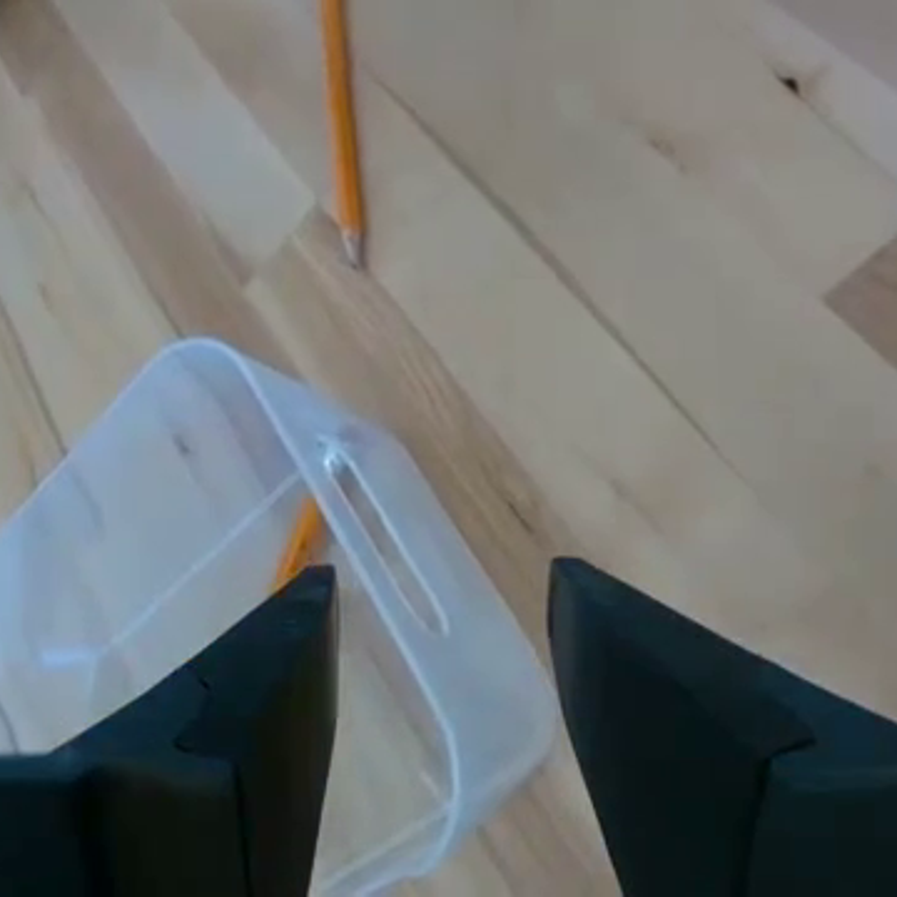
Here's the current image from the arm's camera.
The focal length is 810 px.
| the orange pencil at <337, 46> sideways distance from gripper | 0.021 m left |
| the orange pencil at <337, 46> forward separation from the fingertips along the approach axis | 0.236 m |
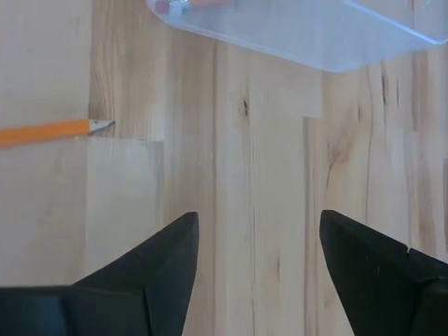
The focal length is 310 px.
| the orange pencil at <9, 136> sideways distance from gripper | 0.123 m left |
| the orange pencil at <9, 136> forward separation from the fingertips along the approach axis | 0.052 m |
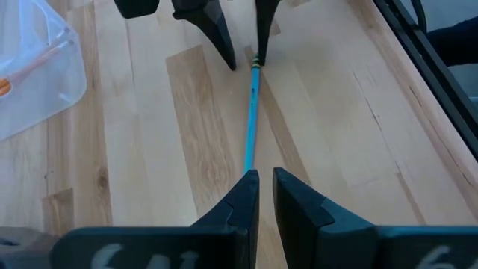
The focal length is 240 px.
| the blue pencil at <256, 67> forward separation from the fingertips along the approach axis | 0.166 m |
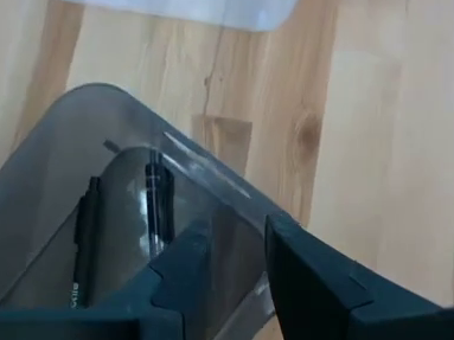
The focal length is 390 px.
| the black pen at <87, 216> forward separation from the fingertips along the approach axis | 0.122 m |
